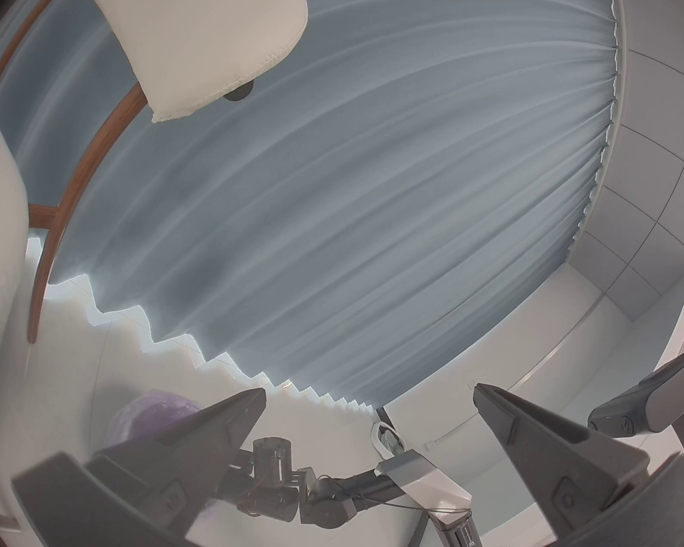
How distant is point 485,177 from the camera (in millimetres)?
659

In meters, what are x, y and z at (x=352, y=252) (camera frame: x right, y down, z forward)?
(0.033, -0.064, 0.687)

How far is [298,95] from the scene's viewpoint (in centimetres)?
37.3

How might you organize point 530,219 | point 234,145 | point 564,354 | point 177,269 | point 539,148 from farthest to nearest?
point 564,354, point 530,219, point 539,148, point 177,269, point 234,145

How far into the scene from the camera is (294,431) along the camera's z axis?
923 mm

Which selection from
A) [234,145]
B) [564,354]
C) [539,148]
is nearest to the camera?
[234,145]

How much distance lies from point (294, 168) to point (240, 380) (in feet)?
2.918

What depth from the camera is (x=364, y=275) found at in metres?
0.771

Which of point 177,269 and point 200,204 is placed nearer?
point 200,204

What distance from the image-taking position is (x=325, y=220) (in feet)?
1.757

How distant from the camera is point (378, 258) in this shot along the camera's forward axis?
2.454 feet

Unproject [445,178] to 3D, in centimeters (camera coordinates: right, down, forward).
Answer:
(32.8, -31.1, 64.7)

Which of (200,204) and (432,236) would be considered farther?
(432,236)

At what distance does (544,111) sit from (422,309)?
1.060 metres

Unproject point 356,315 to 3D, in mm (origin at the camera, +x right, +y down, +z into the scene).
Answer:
(55, 165, 877)

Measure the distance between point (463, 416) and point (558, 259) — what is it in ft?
5.851

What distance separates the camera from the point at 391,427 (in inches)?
68.52

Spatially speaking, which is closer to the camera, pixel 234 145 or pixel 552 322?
pixel 234 145

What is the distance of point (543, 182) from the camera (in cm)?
78.7

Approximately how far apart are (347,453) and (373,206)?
1355 millimetres

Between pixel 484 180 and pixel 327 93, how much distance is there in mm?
605

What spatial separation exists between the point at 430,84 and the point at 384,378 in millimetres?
1586

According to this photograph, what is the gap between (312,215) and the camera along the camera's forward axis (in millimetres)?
529
